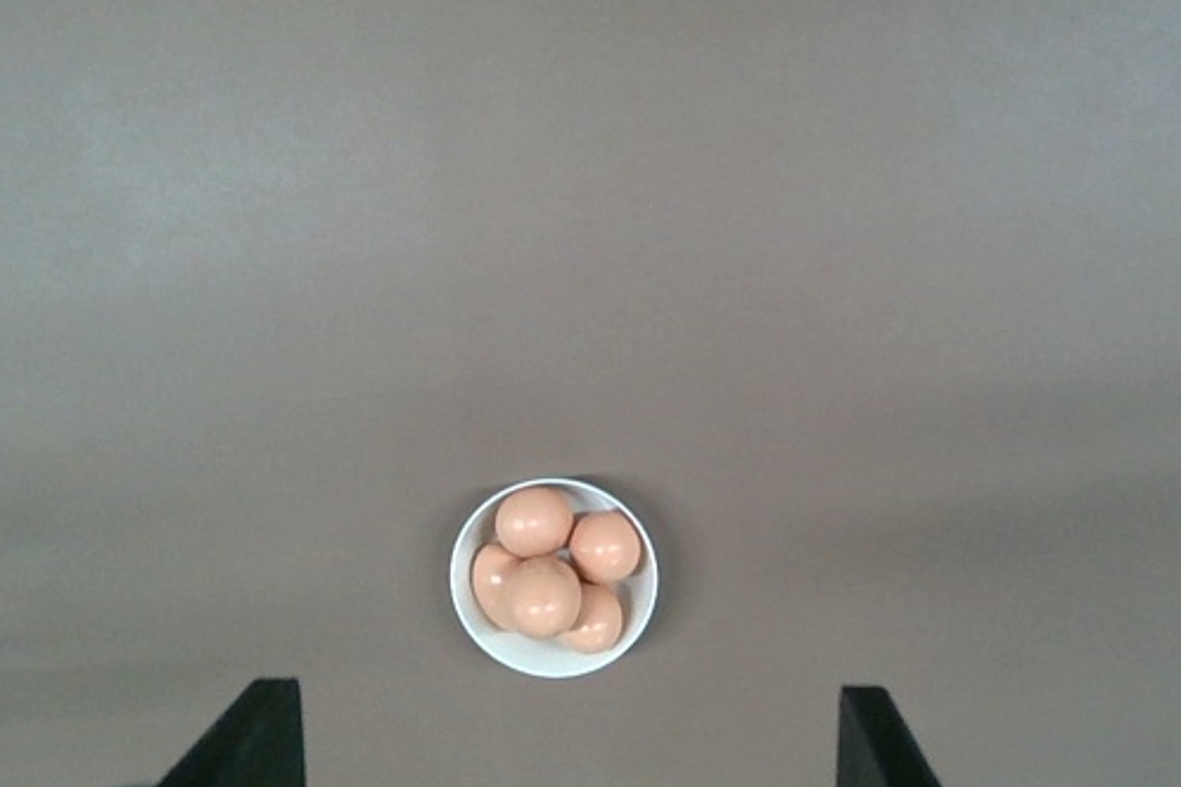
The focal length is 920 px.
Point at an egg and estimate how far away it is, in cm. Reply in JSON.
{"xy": [534, 520], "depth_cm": 51.2}
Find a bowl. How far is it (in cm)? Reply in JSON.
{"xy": [534, 657], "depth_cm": 53.7}
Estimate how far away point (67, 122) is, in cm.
53.3
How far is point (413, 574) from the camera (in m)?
0.571
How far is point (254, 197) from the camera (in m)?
0.539
